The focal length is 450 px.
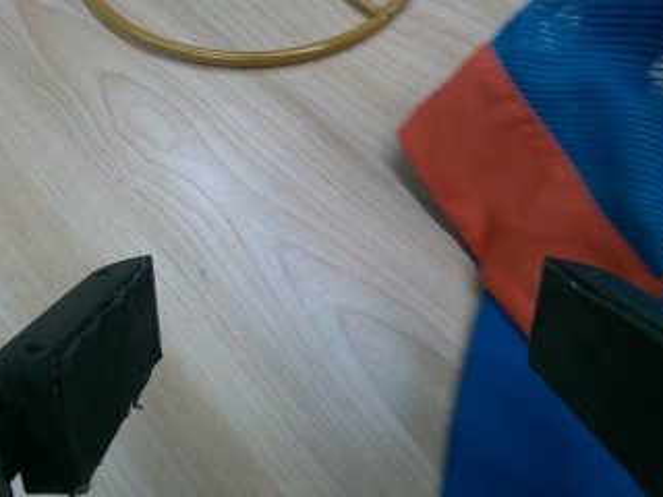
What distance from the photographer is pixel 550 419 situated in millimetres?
126

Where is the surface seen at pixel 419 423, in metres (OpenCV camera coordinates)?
(0.025, 0.050, 0.129)

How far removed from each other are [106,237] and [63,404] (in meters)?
0.09

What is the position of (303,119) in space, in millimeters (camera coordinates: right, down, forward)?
(-10, -47, 164)

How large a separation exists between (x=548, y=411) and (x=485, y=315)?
0.099 feet

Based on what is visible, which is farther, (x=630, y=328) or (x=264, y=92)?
(x=264, y=92)

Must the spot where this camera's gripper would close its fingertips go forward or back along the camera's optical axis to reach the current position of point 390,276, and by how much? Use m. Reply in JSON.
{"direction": "forward", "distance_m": 0.032}

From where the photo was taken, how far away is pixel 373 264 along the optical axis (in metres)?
0.15

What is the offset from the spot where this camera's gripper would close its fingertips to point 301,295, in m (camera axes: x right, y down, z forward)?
(-0.011, 0.008, 0.028)

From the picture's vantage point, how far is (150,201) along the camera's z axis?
0.485 ft

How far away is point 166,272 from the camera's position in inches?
5.49

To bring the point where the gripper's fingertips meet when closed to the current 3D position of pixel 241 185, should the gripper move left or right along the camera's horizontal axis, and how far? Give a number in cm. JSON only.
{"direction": "left", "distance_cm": 3.3}

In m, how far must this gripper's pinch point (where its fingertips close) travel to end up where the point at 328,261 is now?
0.03

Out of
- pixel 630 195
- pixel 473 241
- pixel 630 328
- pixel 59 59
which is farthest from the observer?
pixel 59 59

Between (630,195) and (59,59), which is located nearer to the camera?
(630,195)

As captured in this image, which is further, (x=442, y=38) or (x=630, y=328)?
(x=442, y=38)

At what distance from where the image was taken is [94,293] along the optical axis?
7.4 cm

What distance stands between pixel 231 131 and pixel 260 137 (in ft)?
0.04

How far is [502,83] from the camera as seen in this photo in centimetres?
13.3

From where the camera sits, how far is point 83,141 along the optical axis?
0.507ft

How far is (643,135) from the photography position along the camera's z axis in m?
0.12

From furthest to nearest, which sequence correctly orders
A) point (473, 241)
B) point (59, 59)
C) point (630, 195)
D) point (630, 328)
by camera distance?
1. point (59, 59)
2. point (473, 241)
3. point (630, 195)
4. point (630, 328)

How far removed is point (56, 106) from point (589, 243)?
0.592 ft

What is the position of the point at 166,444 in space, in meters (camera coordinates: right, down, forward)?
(-0.046, 0.054, 0.121)

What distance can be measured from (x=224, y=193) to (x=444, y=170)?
0.07 metres

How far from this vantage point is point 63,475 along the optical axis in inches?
2.45

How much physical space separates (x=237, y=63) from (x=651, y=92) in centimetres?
13.0
